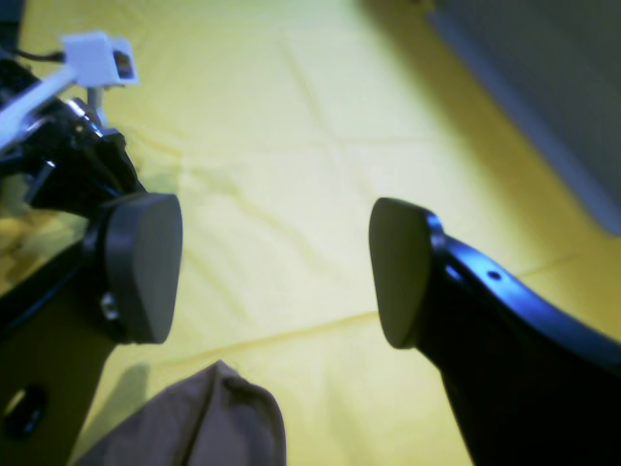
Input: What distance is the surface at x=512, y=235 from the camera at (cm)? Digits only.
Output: 44.8
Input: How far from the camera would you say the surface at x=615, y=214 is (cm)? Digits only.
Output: 50.6
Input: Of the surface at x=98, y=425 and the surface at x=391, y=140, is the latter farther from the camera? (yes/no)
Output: Yes
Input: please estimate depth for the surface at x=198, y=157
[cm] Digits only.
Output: 38.8
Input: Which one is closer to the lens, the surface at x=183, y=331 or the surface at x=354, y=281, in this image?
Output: surface at x=183, y=331
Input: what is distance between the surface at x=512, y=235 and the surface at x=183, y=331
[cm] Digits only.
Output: 38.8
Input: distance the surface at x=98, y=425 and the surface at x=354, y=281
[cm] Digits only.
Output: 24.6
